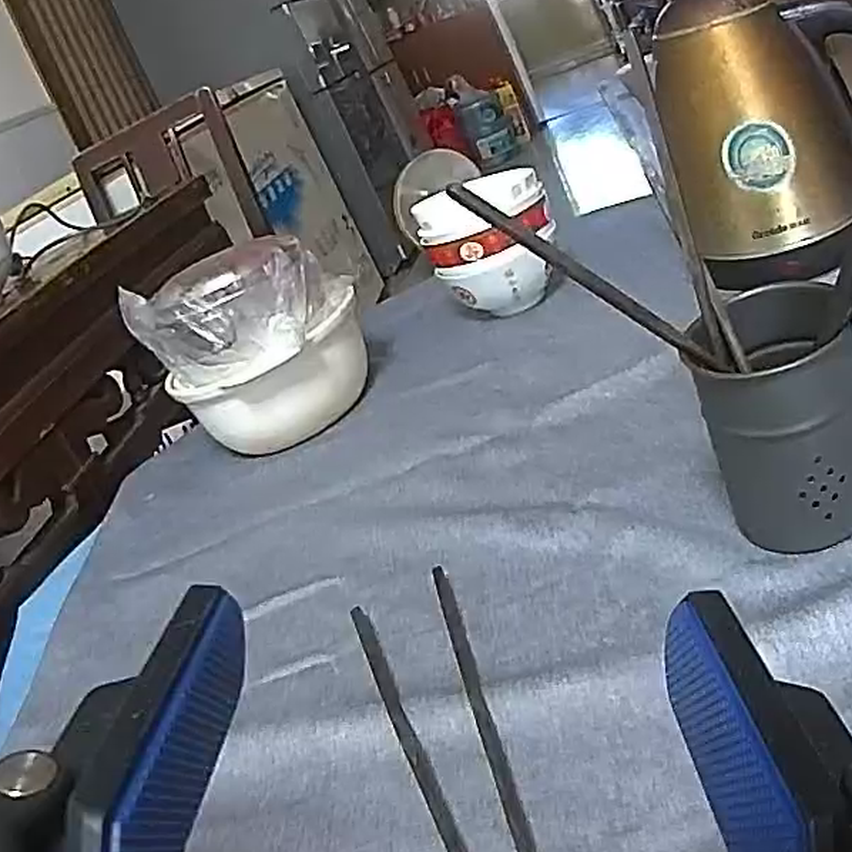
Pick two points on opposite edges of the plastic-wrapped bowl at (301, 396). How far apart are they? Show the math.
True size: about 15.3 cm
Opposite edges: (201, 424), (364, 342)
Size in the image = sqrt((364 - 201)^2 + (424 - 342)^2) = 182 px
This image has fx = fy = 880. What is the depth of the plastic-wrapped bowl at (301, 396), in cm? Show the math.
Depth = focal length * true size / size in the image = 880 * 15.3 / 182 = 74.0 cm
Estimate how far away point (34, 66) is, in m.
2.486
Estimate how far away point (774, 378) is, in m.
0.330
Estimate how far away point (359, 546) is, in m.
0.541
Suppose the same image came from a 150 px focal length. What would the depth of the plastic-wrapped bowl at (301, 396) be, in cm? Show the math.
Depth = focal length * true size / size in the image = 150 * 15.3 / 182 = 12.6 cm
